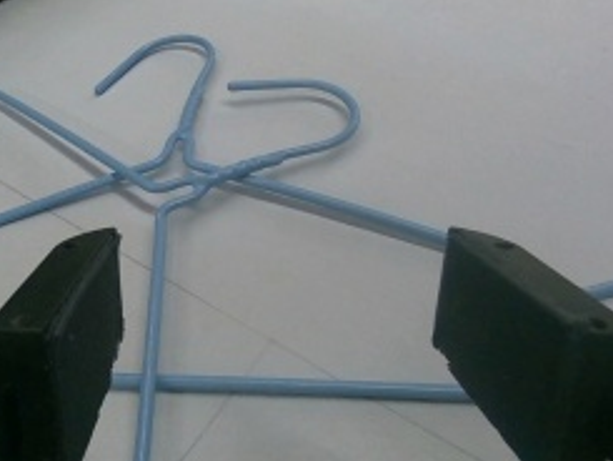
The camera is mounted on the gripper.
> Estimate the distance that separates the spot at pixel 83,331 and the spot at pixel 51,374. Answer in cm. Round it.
I get 1 cm.
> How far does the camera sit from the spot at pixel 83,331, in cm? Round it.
That's 8 cm.
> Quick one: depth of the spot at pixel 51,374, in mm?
Approximately 66 mm.
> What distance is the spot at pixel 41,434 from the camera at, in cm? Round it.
Maybe 7 cm.
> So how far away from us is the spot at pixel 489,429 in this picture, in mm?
Somewhere near 162 mm.
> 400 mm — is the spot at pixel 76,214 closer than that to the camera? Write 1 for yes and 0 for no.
1
